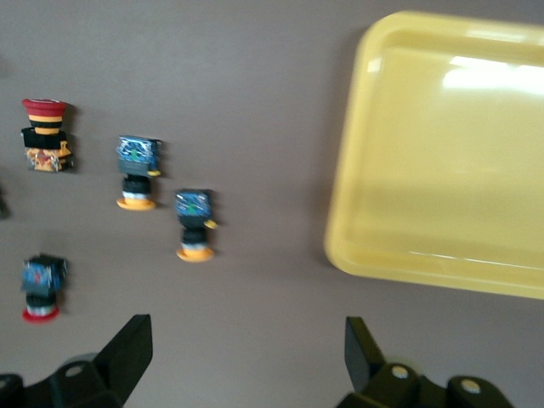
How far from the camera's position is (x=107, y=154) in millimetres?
376

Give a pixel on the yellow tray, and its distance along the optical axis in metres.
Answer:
(441, 153), 0.354 metres

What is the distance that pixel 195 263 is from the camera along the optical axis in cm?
40.6

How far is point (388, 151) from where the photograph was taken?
0.356 m

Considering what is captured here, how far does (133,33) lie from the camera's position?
0.341 m

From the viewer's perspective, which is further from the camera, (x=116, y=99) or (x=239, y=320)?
(x=239, y=320)

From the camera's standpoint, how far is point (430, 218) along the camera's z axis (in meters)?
0.373

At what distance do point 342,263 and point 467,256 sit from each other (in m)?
0.153

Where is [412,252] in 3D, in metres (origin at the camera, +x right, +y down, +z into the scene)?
(0.163, 0.055, 0.385)

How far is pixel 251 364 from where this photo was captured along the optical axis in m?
0.438

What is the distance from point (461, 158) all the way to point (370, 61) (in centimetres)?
14.7

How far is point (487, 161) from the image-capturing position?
0.354 meters

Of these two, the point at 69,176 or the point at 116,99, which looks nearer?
the point at 116,99

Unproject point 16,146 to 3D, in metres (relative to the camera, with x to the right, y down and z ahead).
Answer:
(-0.299, -0.068, 0.378)

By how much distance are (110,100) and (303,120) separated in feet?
0.704

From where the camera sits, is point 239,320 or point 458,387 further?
point 239,320

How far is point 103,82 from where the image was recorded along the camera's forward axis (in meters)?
0.355

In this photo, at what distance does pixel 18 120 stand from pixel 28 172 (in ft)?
0.195
